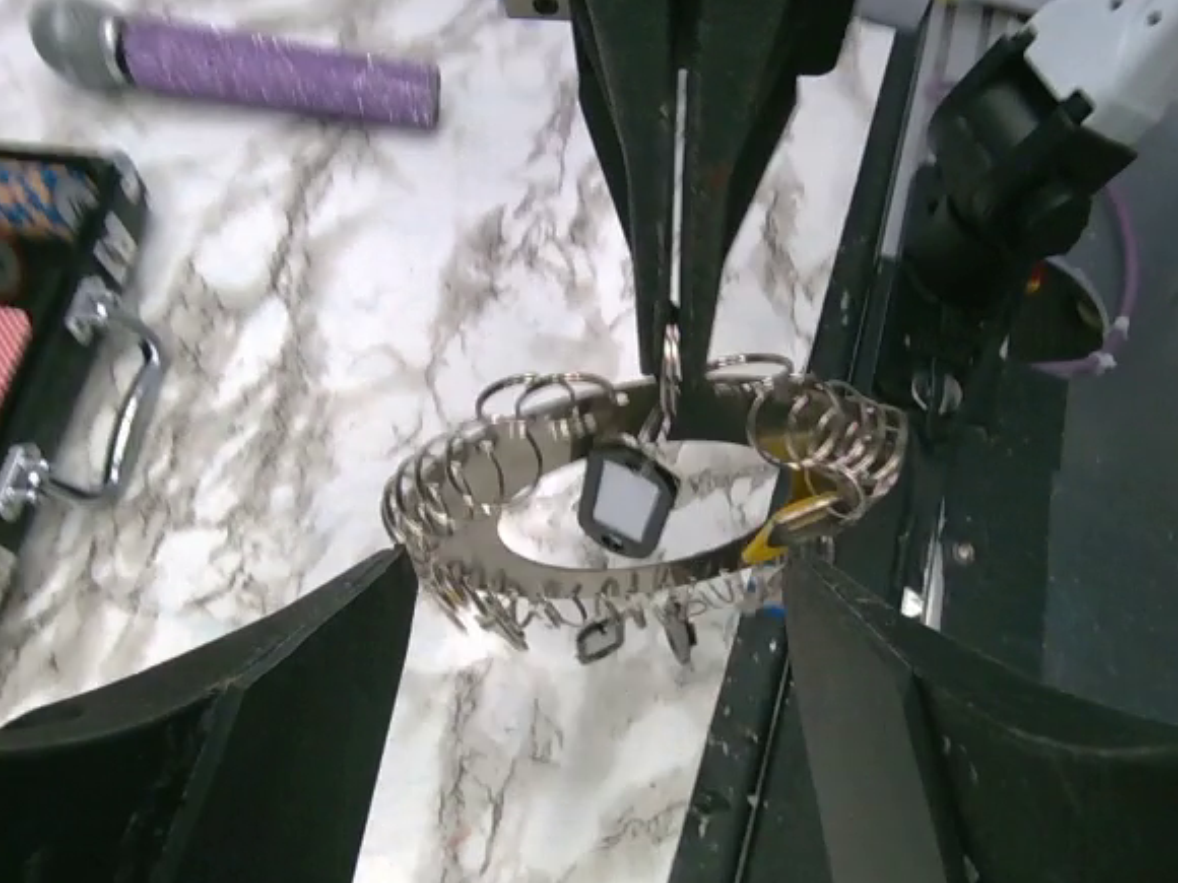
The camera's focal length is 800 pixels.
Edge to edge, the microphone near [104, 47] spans 43 millimetres.
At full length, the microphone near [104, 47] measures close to 236 millimetres.
